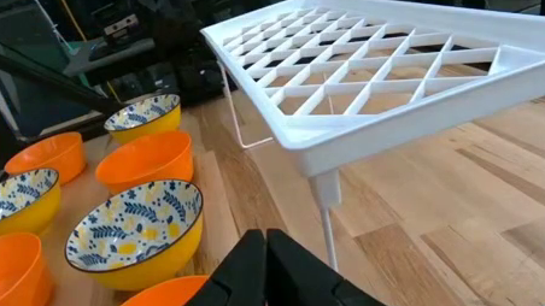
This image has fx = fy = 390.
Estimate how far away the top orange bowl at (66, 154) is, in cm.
57.2
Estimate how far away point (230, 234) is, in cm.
35.8
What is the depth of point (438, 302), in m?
0.240
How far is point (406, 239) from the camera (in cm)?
29.1
